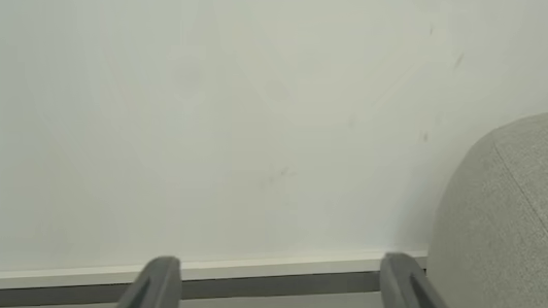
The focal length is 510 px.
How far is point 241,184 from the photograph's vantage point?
67.0 cm

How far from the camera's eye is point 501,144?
469mm

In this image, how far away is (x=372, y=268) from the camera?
2.339ft

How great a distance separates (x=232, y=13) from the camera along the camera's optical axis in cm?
58.2

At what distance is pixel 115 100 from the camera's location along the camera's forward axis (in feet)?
2.068

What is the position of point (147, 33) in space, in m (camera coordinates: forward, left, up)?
(0.596, 0.137, 0.129)

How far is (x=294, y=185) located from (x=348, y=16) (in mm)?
214

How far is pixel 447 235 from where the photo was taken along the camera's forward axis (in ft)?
1.649

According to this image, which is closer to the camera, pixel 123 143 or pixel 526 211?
pixel 526 211

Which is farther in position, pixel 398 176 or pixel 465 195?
pixel 398 176

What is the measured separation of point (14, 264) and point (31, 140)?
21.5 centimetres

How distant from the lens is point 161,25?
591 millimetres

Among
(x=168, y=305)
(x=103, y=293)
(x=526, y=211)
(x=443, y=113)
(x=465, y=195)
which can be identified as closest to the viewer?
(x=168, y=305)

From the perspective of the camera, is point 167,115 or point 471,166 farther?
point 167,115

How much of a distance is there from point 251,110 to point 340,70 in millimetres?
114

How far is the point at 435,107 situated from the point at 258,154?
0.222 meters

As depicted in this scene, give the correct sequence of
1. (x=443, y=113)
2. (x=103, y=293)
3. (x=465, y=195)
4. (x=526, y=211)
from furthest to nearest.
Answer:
1. (x=103, y=293)
2. (x=443, y=113)
3. (x=465, y=195)
4. (x=526, y=211)

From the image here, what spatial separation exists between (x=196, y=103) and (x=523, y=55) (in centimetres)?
37.7

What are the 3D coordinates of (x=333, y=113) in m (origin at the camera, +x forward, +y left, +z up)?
(0.622, -0.072, 0.046)

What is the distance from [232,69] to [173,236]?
253mm

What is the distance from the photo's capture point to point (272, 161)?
0.653 m

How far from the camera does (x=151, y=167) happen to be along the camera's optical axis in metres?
0.667

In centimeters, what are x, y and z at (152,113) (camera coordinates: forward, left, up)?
(63.6, 14.5, 4.6)
